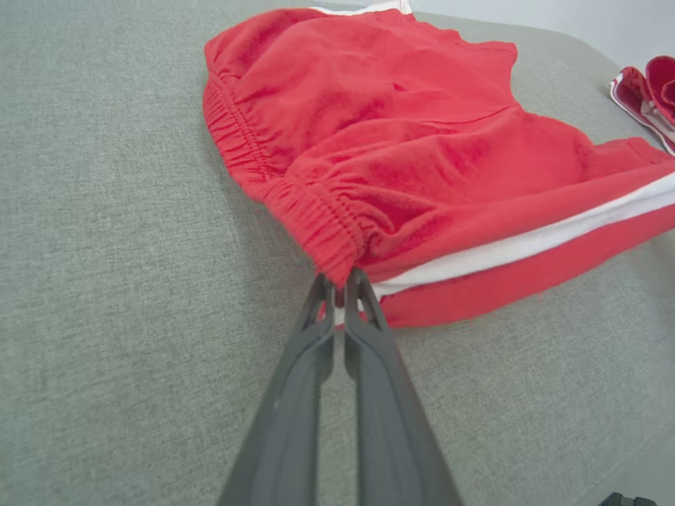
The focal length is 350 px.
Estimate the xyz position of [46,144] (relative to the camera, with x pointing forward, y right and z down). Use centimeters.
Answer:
(14.9, -13.4, -5.0)

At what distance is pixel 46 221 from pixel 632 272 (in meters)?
0.328

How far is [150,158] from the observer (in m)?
0.158

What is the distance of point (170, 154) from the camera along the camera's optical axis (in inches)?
6.39

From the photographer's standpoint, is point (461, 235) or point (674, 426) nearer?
point (461, 235)

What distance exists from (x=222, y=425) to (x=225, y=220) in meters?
0.083

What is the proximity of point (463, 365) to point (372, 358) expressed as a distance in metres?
0.103

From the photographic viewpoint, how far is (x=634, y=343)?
19.8 cm

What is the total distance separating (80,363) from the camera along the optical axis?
0.115 m

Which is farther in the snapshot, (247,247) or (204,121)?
(204,121)

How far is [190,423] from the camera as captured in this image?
11.8 cm

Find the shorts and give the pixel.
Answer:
(448,204)

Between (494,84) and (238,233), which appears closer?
(238,233)

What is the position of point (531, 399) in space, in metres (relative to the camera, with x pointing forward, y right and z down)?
(0.162, 0.092, 0.070)

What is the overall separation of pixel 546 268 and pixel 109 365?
0.654 feet

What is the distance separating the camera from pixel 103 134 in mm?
159

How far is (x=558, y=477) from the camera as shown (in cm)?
15.1

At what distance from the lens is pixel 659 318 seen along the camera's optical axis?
215mm
